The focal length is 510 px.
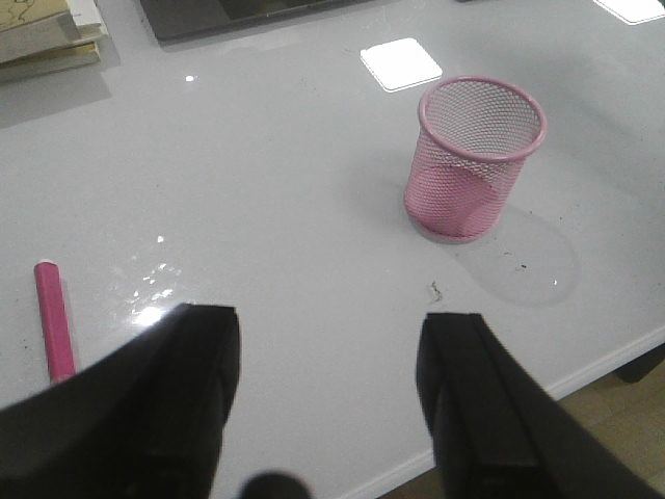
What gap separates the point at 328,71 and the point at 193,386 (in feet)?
1.615

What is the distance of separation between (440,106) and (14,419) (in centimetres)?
36.1

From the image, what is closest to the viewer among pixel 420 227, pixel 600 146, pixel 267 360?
pixel 267 360

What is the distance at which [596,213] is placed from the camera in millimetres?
436

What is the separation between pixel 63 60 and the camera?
20.31 inches

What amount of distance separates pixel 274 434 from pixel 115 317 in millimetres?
141

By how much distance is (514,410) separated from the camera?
8.2 cm

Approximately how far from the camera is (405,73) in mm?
543

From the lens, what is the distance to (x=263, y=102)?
0.507 metres

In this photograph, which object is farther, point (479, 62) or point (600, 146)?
point (479, 62)

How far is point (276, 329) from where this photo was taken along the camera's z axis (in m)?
0.362

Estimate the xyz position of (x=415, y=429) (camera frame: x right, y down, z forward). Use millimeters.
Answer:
(52, 129, 325)

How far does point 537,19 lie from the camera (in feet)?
2.012

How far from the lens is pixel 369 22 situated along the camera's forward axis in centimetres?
59.8

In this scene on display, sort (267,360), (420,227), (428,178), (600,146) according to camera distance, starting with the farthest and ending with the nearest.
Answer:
(600,146) > (420,227) > (428,178) > (267,360)

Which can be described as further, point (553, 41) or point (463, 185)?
point (553, 41)

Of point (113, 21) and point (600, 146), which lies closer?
point (600, 146)

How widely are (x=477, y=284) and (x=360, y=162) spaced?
15.2 centimetres

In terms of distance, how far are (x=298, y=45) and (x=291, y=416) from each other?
0.400 m

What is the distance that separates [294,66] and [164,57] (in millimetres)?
138

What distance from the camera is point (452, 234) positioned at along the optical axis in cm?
40.6

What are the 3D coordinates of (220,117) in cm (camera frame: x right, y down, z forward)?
(-10.8, -10.4, 49.1)

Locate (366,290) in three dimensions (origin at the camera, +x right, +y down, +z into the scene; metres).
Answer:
(0.025, 0.048, 0.383)
